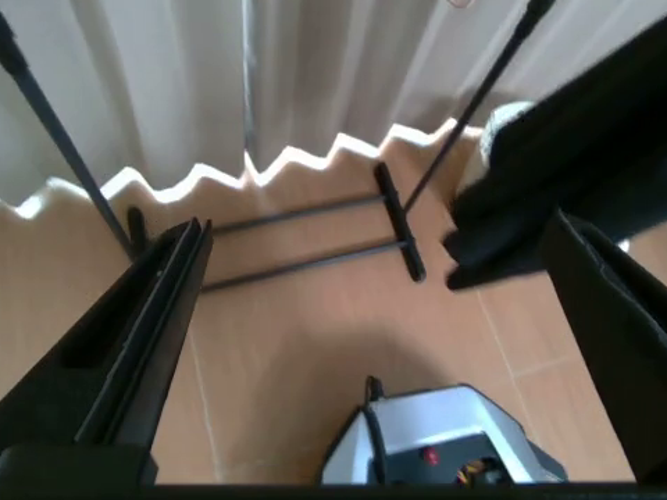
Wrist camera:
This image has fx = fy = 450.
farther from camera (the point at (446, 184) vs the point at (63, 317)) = The point at (446, 184)
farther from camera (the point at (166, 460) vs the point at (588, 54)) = The point at (588, 54)
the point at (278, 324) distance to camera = 1.27 m
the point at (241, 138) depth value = 1.21 m
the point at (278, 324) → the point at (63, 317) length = 0.56 m
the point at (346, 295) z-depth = 1.33 m
